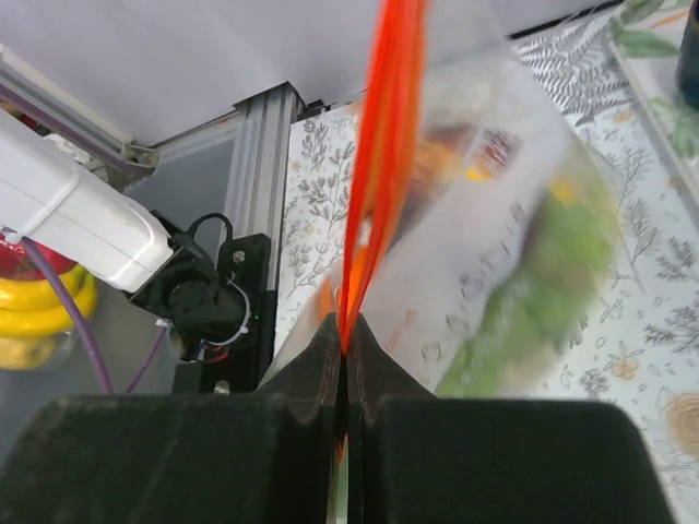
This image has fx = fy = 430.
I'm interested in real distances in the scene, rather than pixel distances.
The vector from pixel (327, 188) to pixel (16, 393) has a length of 53 centimetres.
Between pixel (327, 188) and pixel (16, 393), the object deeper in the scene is pixel (16, 393).
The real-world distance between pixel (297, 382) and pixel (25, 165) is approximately 27 centimetres.
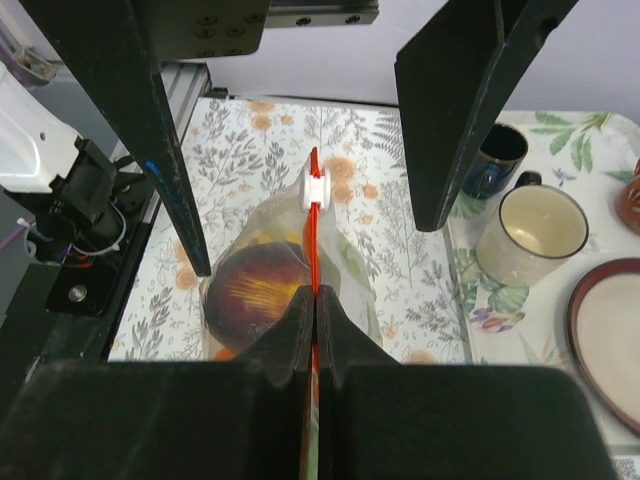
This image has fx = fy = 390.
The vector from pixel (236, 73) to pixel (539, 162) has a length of 48 centimetres.
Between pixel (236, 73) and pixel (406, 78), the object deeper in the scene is pixel (236, 73).
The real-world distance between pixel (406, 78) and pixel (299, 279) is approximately 11 centimetres.
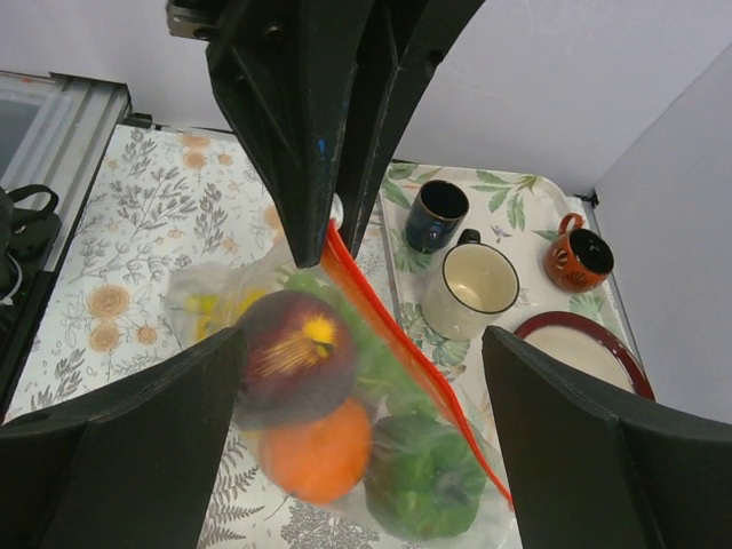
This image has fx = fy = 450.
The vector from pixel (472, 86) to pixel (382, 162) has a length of 52 centimetres.
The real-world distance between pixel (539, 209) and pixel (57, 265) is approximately 64 centimetres.
